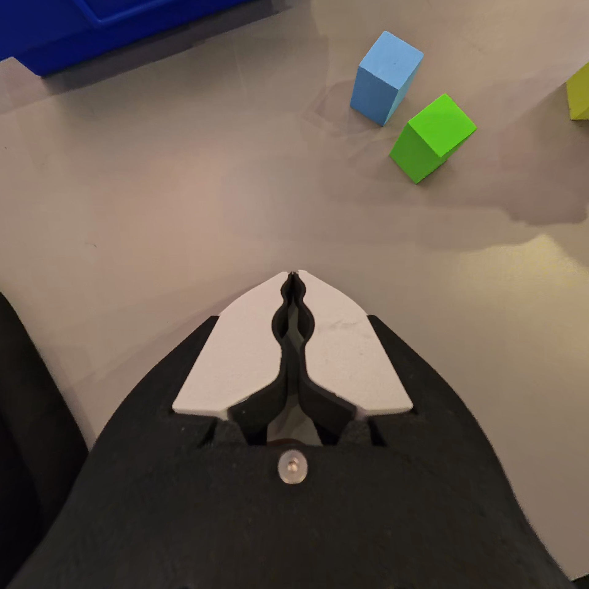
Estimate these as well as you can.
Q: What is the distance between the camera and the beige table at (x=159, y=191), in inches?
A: 6.0 in
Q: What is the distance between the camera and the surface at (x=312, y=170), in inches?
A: 6.0 in
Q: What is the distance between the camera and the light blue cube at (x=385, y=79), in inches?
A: 5.0 in
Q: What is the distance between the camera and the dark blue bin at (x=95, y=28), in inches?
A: 5.5 in
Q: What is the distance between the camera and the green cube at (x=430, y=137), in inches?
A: 4.9 in
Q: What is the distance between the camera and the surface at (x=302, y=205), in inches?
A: 5.9 in
